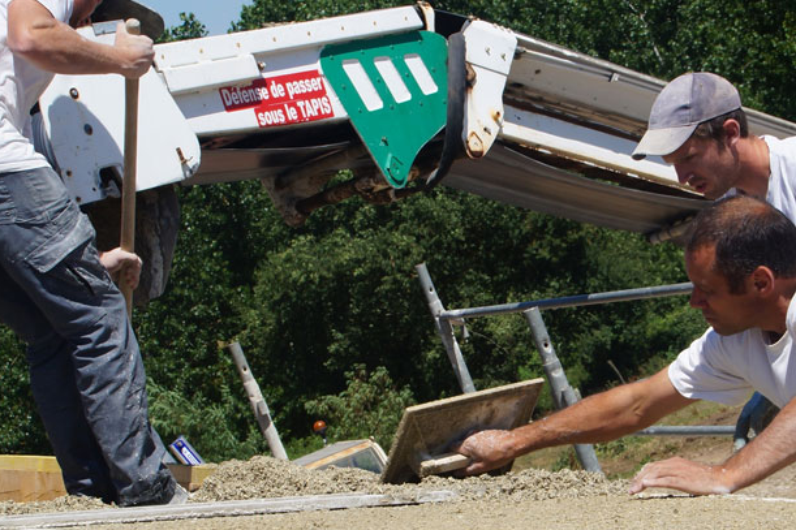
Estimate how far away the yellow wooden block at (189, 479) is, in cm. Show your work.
Endpoints: (167, 467), (216, 467)
True size ≈ 24.5 cm
Size in pixels = 216 − 167 = 49 px
Focal length ≈ 1300 px
Distance = focal length × true size ÷ size in pixels = 1300 × 24.5 ÷ 49 = 650.0 cm
